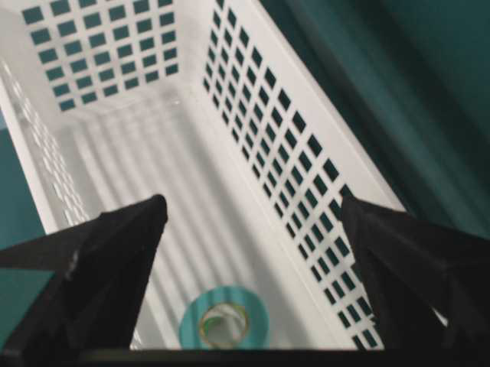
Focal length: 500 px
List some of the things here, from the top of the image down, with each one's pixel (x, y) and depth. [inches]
white plastic basket: [204, 105]; 14.7 in
green tape roll: [230, 317]; 11.7 in

